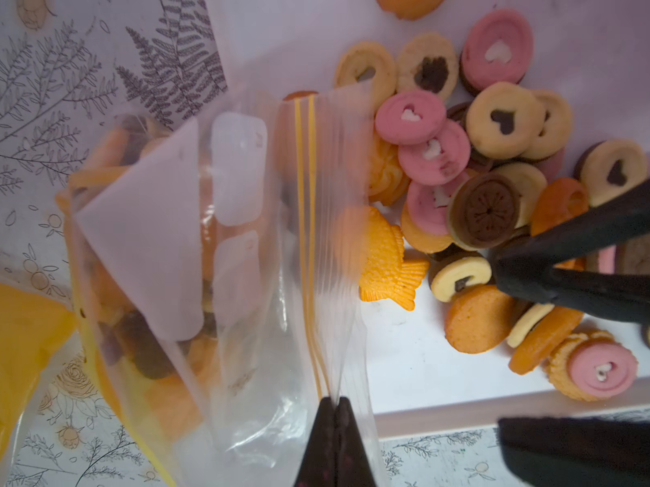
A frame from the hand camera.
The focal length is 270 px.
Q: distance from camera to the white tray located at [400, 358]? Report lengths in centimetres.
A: 16 cm.
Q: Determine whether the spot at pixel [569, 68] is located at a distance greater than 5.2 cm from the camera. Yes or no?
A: Yes.
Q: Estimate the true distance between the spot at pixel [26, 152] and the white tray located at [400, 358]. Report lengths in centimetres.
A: 25 cm.
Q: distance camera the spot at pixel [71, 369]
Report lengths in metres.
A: 0.20 m.
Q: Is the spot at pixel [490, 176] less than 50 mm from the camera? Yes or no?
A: No.
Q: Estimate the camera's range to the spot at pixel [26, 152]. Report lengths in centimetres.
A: 17 cm.
